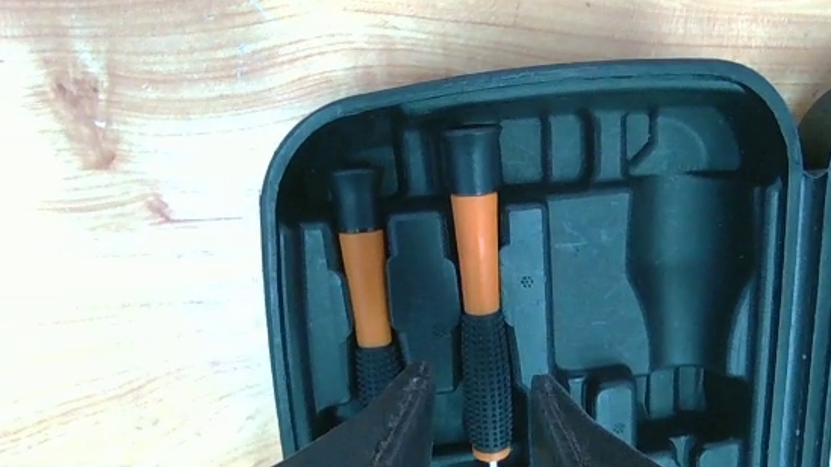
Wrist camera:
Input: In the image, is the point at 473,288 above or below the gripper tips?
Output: Above.
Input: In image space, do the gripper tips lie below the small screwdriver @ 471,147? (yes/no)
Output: Yes.
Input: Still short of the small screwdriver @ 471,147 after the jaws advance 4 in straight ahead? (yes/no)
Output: no
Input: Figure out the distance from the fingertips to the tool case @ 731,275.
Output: Approximately 3.4 in.
